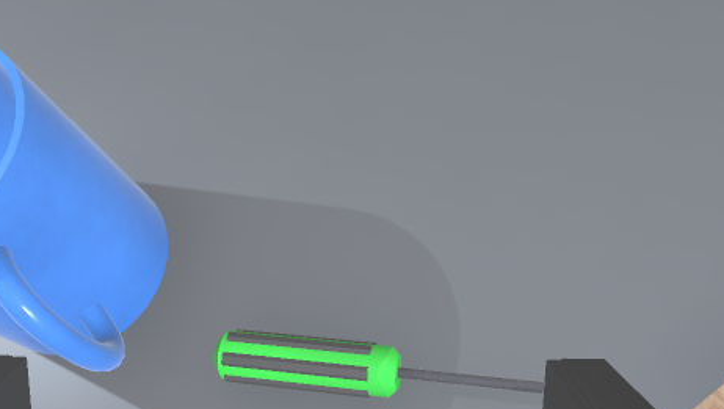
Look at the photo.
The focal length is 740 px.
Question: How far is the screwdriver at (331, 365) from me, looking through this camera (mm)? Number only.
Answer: 276

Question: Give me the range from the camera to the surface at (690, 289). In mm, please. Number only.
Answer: 284

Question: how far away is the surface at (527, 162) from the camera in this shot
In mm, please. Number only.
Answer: 319

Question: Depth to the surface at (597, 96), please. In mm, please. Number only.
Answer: 326

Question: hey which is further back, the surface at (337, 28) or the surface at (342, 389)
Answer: surface at (337, 28)

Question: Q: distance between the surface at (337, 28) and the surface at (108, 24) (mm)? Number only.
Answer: 129

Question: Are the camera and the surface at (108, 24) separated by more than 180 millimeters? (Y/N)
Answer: Y

